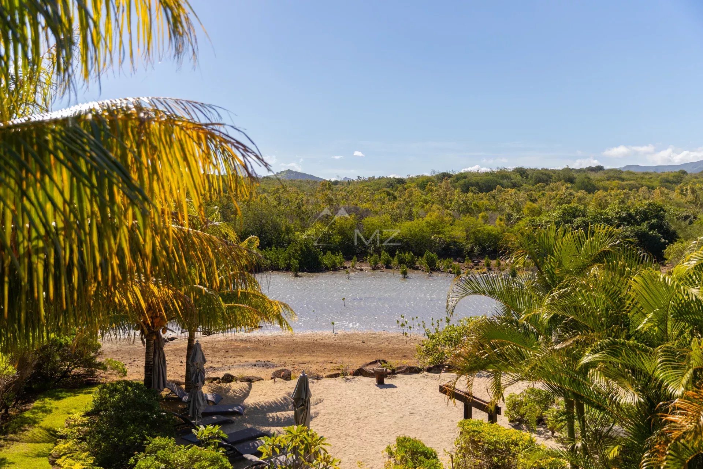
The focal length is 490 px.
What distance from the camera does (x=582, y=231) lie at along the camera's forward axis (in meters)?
5.13

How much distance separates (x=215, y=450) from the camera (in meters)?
5.09

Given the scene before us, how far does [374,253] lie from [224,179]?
3683 cm

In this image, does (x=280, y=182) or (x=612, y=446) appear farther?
(x=612, y=446)

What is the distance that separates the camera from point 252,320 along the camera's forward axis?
8000mm

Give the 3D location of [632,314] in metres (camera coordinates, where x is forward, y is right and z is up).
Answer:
(4.09, 2.34, -0.66)

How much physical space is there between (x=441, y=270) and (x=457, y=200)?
21.4 meters

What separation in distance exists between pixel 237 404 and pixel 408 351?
19.1ft

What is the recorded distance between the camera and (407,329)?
54.5 ft

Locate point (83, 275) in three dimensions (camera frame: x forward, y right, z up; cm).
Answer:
(240, -131, -20)

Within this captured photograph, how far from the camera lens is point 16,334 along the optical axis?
8.52 feet

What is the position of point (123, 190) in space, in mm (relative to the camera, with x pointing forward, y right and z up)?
(1498, -694, 135)

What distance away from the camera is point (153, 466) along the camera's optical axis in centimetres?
418

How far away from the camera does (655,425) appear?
11.7 ft

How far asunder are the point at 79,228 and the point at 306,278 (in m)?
28.7

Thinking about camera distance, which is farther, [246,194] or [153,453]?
[153,453]

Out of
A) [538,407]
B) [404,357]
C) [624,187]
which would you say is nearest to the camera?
[538,407]

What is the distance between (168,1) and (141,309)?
437 centimetres

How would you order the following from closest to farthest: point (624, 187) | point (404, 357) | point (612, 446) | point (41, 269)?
1. point (41, 269)
2. point (612, 446)
3. point (404, 357)
4. point (624, 187)

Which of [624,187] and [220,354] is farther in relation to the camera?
[624,187]

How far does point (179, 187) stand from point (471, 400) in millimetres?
5649

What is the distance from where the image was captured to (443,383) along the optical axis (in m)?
9.52

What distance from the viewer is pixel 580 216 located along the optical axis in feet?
116
